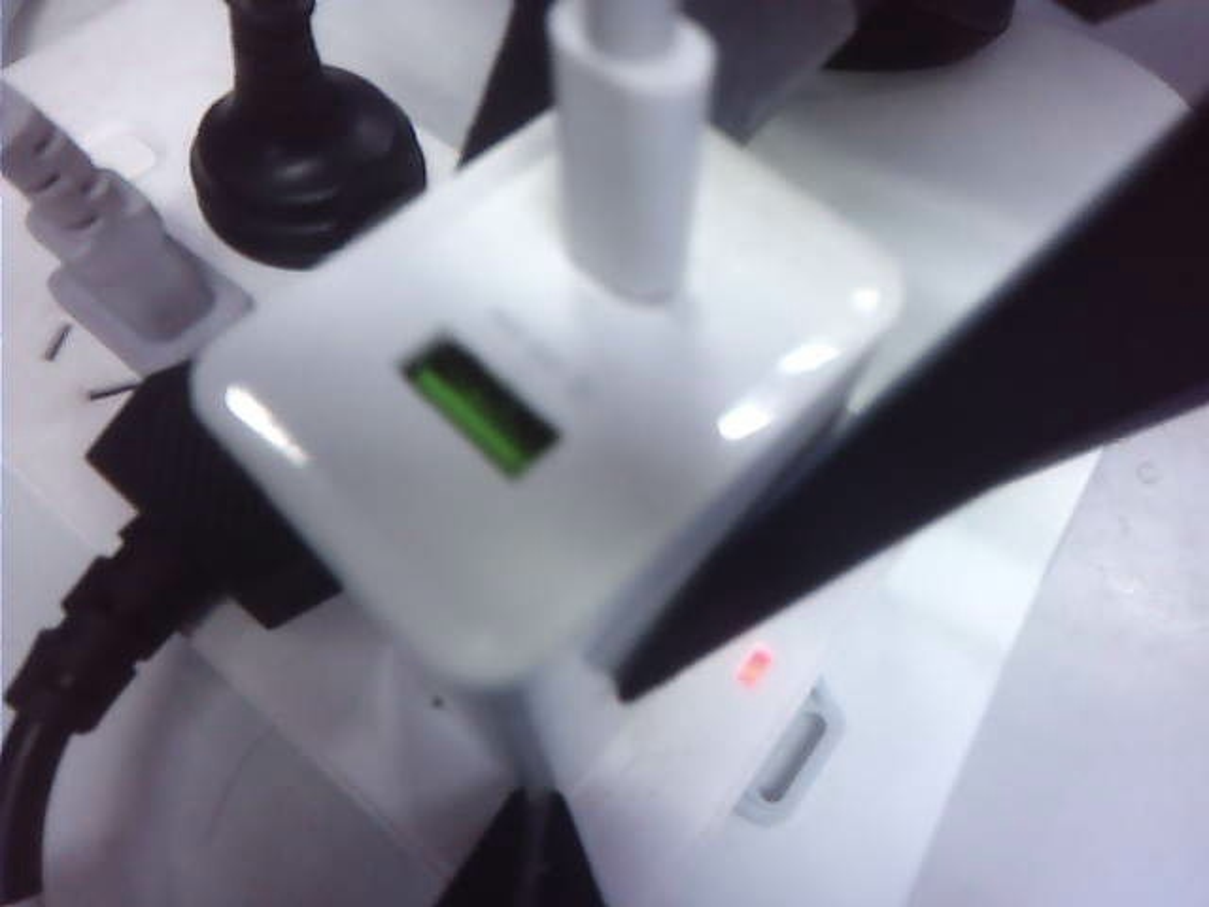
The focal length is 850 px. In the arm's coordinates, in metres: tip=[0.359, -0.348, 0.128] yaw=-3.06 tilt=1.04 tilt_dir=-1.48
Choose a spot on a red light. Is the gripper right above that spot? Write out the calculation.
Red light: pixel (758, 662)
Spot straight below the gripper: (559, 845)
Error right in the image ≈ 0.031 m
Error up in the image ≈ 0.028 m
Image right, in the arm's axes = (cos(yaw), sin(yaw)) = (cos(-3.06), sin(-3.06)) = (-0.997, -0.082)
Image up, in the arm's axes = (-sin(yaw), cos(yaw)) = (0.082, -0.997)
Move = error right · image right + error up · image up = 0.031 · (-0.997, -0.082) + 0.028 · (0.082, -0.997) = (-0.029, -0.030) m
Goal = tip + move = (0.359, -0.348) + (-0.029, -0.030) = (0.330, -0.378) m
Length of the move = √((-0.029)² + (-0.030)²) = 0.042 m
Lined up (within 0.02 m)? 0.042 ≥ 0.02, so no
